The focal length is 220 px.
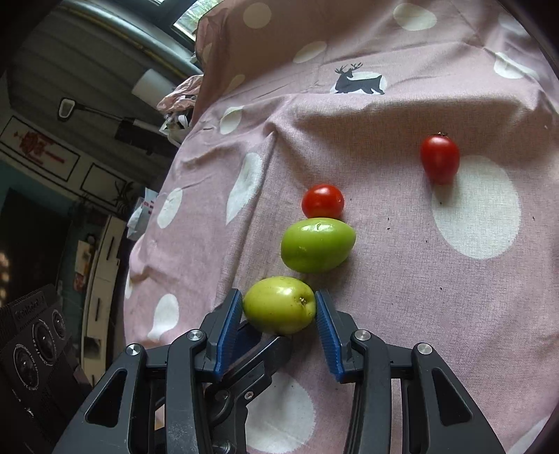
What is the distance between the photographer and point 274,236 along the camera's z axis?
0.520 ft

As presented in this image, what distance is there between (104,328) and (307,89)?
2.211 metres

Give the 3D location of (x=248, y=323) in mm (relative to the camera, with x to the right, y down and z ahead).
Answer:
(-18, 50, 121)

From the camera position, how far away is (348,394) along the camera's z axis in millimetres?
96

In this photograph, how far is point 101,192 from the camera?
1576 millimetres

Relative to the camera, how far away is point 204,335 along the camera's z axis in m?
0.075

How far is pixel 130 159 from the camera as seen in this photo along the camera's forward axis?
155.1 centimetres

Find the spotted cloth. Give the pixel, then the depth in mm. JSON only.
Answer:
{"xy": [419, 314], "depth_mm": 92}

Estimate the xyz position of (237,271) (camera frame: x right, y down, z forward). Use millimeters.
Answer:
(-29, 22, 147)

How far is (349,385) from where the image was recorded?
98 millimetres

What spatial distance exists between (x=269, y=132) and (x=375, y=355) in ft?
0.611

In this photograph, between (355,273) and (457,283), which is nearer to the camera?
(457,283)

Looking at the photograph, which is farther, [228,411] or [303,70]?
[303,70]

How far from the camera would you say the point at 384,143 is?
0.126 metres

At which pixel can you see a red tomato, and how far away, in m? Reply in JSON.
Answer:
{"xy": [322, 201], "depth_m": 0.130}

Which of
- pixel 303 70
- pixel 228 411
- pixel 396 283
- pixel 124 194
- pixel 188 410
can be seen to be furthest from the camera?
pixel 124 194

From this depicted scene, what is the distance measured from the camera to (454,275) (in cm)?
8.7

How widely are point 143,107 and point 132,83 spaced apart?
18.7 centimetres

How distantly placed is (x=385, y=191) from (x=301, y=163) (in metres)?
0.066
